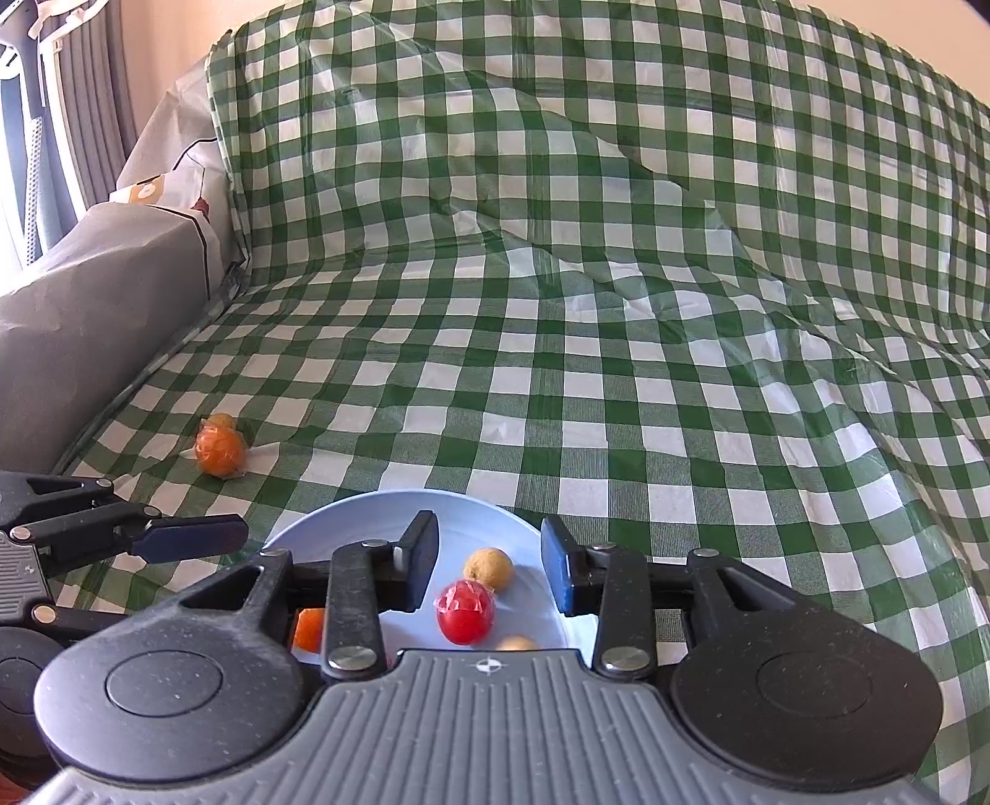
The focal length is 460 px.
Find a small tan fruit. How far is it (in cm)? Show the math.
Pixel: (486, 566)
Opposite edges: (469, 558), (512, 578)
Span in pixels = √((512 - 469)² + (578 - 558)²) = 47 px
Real span ≈ 2.5 cm
Depth = focal length · real span / span in pixels = 460 · 2.5 / 47 = 24.5 cm
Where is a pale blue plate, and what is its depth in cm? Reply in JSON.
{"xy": [472, 524], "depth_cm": 26.2}
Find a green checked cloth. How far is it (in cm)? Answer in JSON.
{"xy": [648, 272], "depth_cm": 45.7}
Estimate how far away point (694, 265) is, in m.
0.47
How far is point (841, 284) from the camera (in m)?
0.45
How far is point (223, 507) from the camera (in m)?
0.29
